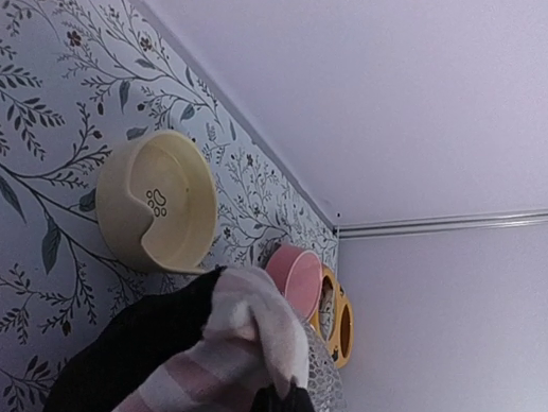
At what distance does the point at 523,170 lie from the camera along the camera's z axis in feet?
2.003

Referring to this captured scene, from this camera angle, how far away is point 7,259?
191 mm

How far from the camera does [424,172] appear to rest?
66.6 centimetres

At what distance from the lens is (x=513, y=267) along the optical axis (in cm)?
77.1

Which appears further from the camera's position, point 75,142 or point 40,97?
point 75,142

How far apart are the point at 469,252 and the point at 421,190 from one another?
0.256 meters

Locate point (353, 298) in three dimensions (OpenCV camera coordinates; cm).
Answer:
(21.0, 24.4, 91.7)

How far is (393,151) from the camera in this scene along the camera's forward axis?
60.7 cm

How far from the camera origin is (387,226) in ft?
3.044

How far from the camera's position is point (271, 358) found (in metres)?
0.085

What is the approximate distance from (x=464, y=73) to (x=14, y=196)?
1.643ft

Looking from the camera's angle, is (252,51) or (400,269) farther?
(400,269)

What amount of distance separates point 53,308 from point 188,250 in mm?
144

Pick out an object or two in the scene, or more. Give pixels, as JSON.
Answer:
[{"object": "pet tent", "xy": [120, 357]}]

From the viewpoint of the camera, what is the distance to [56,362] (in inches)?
8.35

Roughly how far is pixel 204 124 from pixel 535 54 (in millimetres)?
431

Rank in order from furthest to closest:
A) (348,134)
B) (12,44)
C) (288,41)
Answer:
(348,134) → (288,41) → (12,44)

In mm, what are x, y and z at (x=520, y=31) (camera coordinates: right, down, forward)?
(288, -209, 324)
